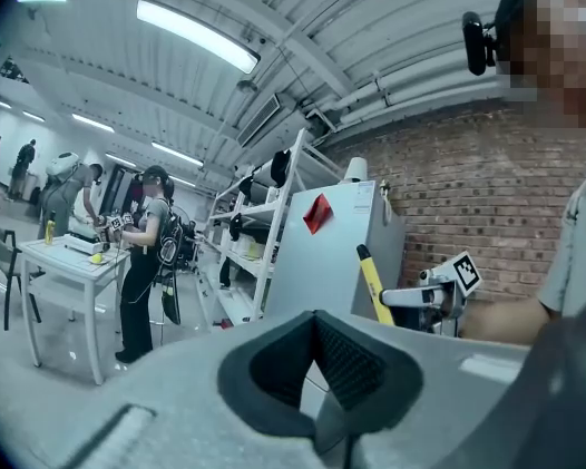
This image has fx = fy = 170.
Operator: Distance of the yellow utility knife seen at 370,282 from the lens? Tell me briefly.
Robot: That's 24.3 centimeters.
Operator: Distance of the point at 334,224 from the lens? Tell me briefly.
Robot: That's 67.9 centimeters.
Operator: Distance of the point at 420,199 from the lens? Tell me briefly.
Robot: That's 92.0 centimeters.
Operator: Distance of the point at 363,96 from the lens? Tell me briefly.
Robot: That's 103.9 centimeters.
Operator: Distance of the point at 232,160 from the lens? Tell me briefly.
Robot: That's 379.4 centimeters.
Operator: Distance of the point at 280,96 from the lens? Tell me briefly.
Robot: That's 150.8 centimeters.
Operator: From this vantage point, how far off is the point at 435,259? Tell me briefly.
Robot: I'd say 77.8 centimeters.
